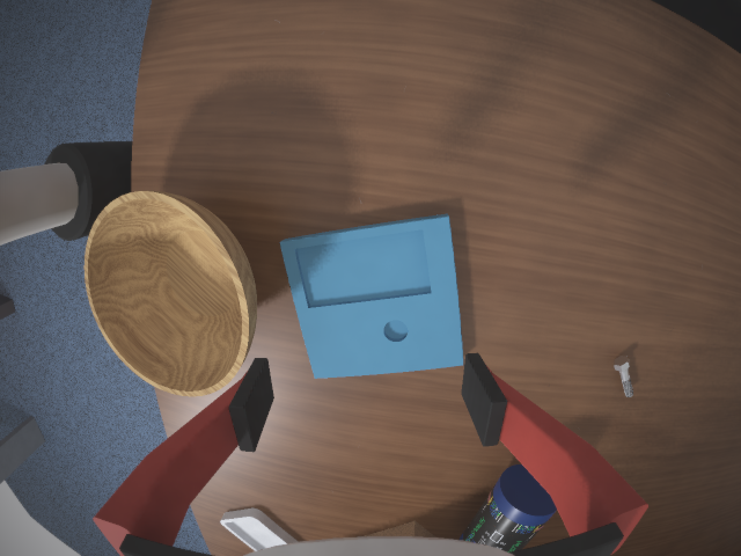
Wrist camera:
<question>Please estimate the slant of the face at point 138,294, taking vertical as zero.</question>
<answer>roughly 33 degrees</answer>
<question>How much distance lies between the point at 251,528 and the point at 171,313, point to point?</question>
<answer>roughly 30.3 cm</answer>
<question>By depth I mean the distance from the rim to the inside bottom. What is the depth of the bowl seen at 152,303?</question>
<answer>roughly 6.0 cm</answer>
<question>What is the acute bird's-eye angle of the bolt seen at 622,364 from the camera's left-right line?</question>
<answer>roughly 57 degrees</answer>
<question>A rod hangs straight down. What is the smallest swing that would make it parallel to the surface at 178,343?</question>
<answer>roughly 33 degrees</answer>
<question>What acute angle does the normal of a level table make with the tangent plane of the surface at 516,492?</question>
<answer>roughly 0 degrees</answer>
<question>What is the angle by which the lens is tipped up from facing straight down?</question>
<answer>roughly 19 degrees</answer>
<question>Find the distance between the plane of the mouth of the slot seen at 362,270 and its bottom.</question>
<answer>roughly 0.4 cm</answer>
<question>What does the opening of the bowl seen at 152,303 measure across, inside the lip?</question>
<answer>roughly 13.1 cm</answer>
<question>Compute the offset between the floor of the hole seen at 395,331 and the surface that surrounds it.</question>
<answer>roughly 0.4 cm</answer>
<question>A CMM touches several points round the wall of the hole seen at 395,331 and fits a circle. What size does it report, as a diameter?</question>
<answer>roughly 1.6 cm</answer>
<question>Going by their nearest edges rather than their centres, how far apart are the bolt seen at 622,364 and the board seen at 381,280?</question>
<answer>roughly 12.7 cm</answer>
